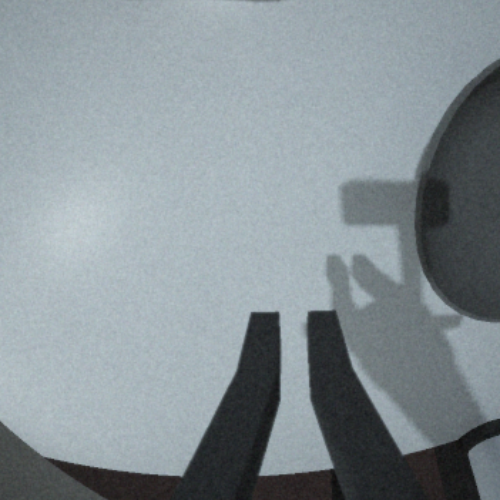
Q: Should the end effector go left or right so it's aligned with the spot at 148,93?
A: left
Q: Distance, please: fingertips to the spot at 193,309. [inches]
A: 6.9
Q: Please estimate how far the spot at 148,93 lies ahead of the gripper tips along its pointing axis. [inches]
A: 4.9
